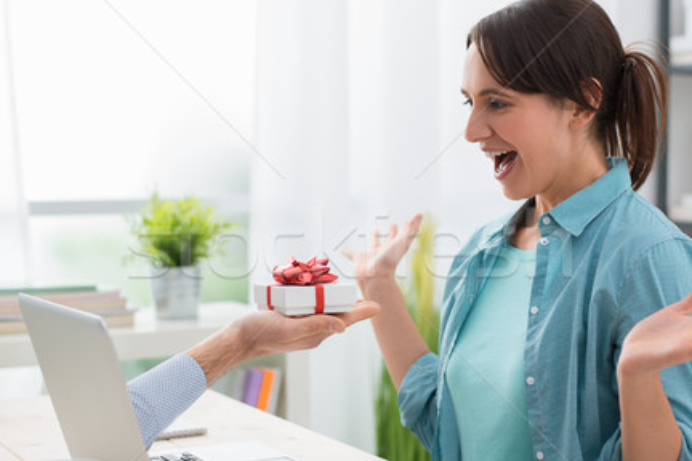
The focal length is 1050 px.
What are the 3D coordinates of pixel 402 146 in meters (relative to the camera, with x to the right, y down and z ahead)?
(0.15, -0.22, 2.82)

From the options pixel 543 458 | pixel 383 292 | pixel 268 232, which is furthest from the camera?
pixel 268 232

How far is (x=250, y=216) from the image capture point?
2.65 m

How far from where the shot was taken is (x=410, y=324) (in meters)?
1.76

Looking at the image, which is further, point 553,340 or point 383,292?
point 383,292

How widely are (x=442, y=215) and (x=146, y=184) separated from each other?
81 cm

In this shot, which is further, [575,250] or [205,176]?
[205,176]

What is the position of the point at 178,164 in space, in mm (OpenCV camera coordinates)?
(-426, -169, 2687)

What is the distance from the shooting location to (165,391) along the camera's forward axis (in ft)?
4.21

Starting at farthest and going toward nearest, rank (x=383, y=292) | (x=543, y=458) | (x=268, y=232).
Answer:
(x=268, y=232) → (x=383, y=292) → (x=543, y=458)

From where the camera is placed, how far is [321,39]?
2689mm

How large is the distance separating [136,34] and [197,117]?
257 millimetres

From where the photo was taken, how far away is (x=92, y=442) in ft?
3.87

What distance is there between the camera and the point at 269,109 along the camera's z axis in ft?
8.69

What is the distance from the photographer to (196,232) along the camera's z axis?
2.45 m

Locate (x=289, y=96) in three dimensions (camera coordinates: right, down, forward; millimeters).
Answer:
(-143, -337, 2660)

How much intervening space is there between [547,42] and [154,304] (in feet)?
4.21

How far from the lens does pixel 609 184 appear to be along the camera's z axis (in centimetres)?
154

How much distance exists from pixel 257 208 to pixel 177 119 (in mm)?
309

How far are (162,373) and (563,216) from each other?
623mm

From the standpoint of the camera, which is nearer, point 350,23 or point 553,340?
point 553,340

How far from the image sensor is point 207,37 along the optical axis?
265 cm

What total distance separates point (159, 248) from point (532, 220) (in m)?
1.03
